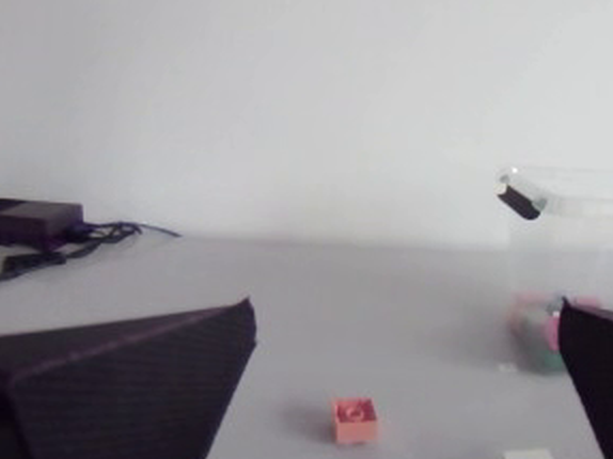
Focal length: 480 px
[request] How do point [327, 139] and point [127, 272] compare, which is closer to the camera? Tell me briefly.
[reply] Point [127, 272], by the look of it.
[request] Does the orange brick near [355, 419] fall at a range of less than 20 centimeters from the camera? Yes or no?
[reply] No.
[request] Along the camera's viewing axis, how much farther is point [161, 238] than point [404, 22], in cm? Answer in a sentence.
[reply] It's 12.9 centimeters farther away.
[request] How much is the distance from the orange brick near [355, 419] to point [142, 201], in cm? Tell me briefly.
[reply] About 64.8 centimeters.
